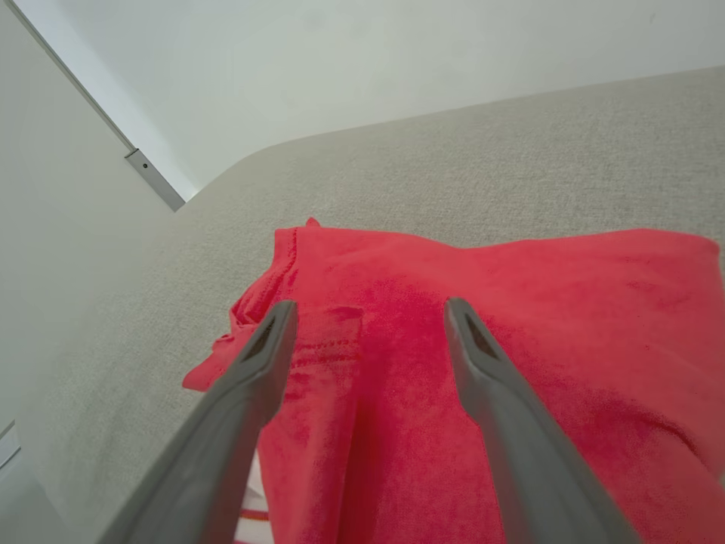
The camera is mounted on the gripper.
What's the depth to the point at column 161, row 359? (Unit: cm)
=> About 27.0 cm.
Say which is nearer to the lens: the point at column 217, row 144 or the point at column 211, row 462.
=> The point at column 211, row 462, it seems.
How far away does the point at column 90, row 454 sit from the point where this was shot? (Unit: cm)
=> Around 24.4 cm.
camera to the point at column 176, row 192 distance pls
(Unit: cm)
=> Looks like 114.8 cm.
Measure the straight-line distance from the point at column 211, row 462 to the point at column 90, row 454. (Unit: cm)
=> About 25.6 cm apart.
